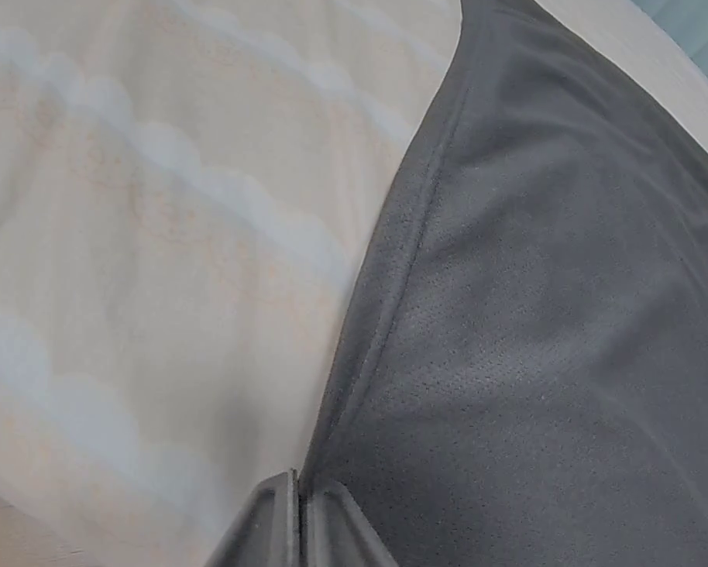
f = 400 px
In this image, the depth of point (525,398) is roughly 12.8 cm.
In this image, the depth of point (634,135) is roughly 25.5 cm.
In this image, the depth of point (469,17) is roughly 24.2 cm.
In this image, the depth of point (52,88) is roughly 10.4 cm.
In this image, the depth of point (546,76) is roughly 23.2 cm.
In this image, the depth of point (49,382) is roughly 8.0 cm.
